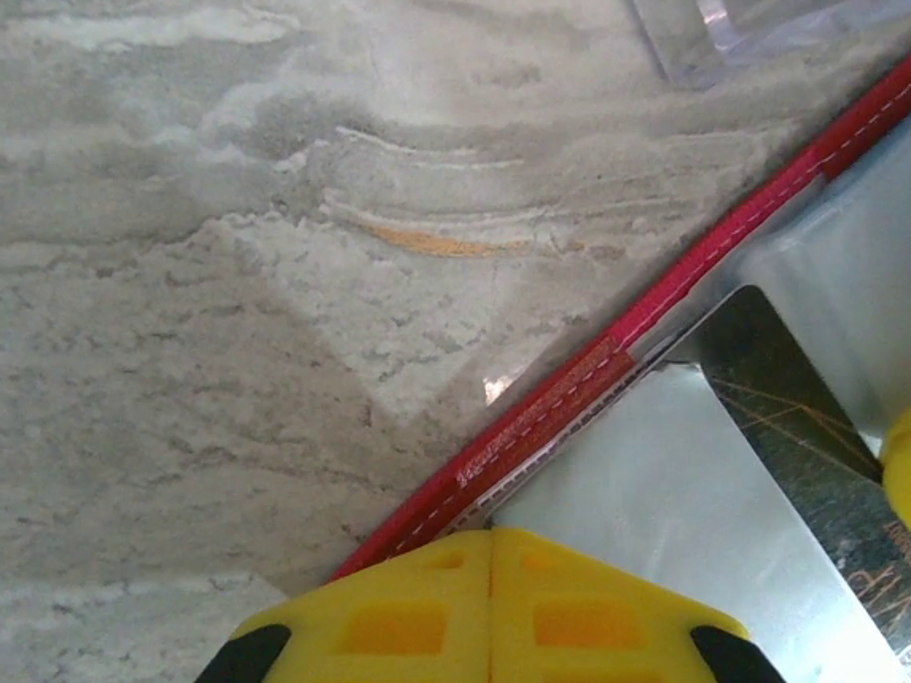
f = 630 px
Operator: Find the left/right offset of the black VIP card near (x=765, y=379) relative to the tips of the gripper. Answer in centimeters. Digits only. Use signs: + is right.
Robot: +4.5
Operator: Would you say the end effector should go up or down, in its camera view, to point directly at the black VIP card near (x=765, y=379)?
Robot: up
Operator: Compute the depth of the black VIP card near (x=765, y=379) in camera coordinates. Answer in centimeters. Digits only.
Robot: 10.3
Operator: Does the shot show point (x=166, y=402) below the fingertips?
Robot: no
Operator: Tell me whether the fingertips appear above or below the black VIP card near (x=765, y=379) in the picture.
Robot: below
